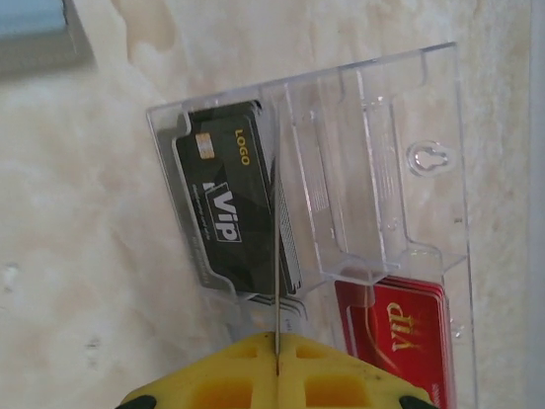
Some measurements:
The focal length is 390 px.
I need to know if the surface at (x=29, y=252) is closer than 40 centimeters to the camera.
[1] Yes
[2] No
1
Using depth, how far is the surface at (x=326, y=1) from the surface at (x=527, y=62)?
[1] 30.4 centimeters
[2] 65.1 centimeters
1
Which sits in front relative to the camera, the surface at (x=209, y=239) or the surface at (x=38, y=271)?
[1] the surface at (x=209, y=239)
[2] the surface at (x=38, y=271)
2
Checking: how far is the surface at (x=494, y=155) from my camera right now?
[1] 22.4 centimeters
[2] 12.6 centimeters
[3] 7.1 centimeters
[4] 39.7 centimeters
4
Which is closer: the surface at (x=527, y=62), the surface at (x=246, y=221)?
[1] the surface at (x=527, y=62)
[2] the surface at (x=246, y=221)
2
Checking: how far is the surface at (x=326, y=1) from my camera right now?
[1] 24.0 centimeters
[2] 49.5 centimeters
1
